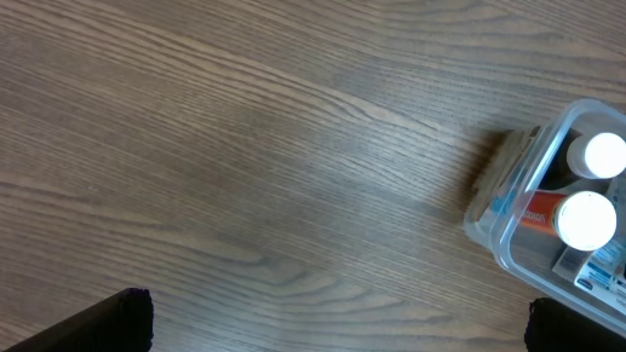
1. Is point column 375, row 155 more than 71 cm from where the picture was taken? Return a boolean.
false
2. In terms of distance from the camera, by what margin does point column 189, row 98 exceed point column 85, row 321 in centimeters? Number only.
27.6
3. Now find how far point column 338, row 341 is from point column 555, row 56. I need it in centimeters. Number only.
33.2
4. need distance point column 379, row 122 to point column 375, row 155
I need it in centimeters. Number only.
3.0
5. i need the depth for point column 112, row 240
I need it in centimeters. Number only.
35.6
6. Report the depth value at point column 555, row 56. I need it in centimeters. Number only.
34.9
